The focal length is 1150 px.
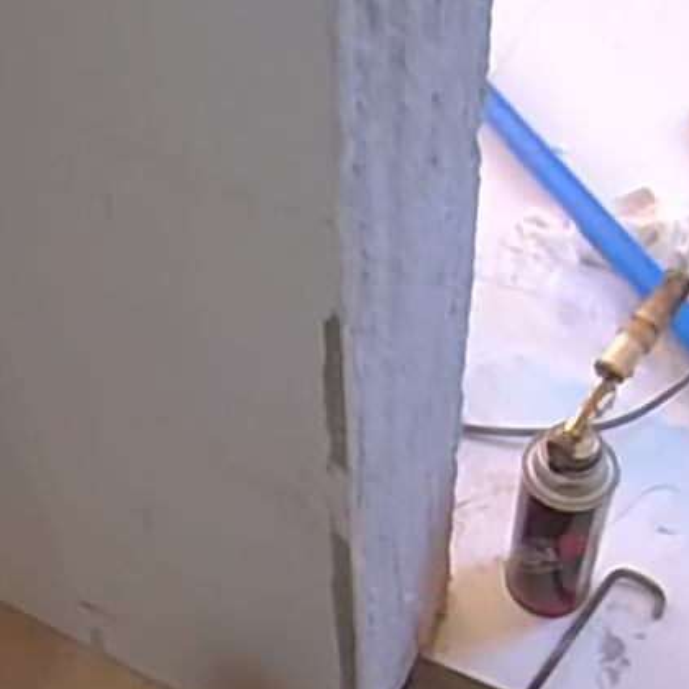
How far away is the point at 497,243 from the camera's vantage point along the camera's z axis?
116.9cm

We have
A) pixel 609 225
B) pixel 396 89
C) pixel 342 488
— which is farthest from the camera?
pixel 609 225

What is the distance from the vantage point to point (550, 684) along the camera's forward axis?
0.845m

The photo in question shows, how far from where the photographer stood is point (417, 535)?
0.732m

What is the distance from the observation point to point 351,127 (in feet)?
1.295

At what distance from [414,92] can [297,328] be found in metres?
0.103

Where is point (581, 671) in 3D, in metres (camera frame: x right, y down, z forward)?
(0.176, 0.243, 0.849)

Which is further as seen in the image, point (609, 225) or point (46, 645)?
point (609, 225)

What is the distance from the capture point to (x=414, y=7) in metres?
0.413

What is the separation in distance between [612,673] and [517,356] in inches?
12.49

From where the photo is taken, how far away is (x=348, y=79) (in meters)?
0.376

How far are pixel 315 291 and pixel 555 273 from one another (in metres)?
0.652

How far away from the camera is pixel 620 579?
88.5cm

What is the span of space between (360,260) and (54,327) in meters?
0.193

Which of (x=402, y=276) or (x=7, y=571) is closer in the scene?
(x=402, y=276)

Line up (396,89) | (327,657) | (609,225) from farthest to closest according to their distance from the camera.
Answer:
(609,225), (327,657), (396,89)

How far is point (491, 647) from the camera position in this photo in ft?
2.849

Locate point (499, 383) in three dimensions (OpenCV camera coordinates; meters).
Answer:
(0.140, 0.035, 1.033)

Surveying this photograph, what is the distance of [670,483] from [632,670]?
0.562ft

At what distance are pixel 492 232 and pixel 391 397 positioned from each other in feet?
2.147

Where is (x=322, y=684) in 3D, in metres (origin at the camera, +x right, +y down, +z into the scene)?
(-0.013, 0.214, 0.733)

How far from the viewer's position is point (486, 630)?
876 millimetres
